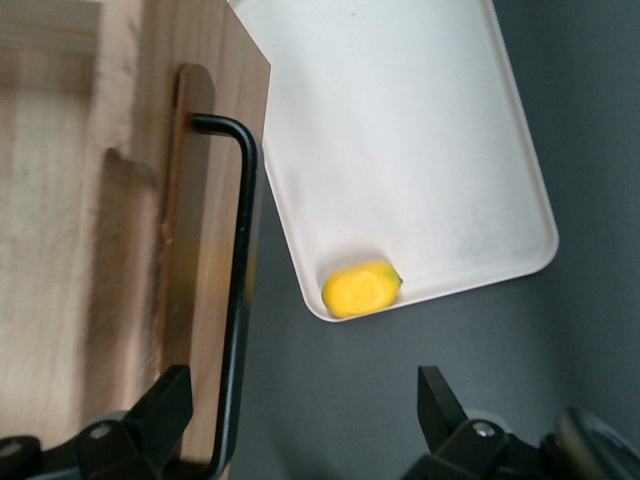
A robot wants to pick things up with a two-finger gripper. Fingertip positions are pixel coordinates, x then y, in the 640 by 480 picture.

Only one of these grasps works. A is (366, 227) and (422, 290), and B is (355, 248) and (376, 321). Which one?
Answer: B

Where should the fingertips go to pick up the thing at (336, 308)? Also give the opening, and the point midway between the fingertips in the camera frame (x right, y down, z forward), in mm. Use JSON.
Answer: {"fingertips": [[352, 254], [372, 317]], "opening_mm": 70, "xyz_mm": [40, 48, 411]}

